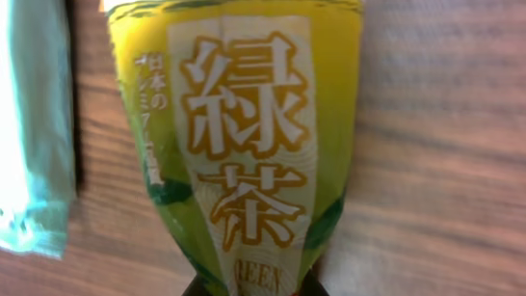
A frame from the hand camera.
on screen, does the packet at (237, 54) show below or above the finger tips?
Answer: above
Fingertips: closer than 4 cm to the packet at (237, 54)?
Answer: no
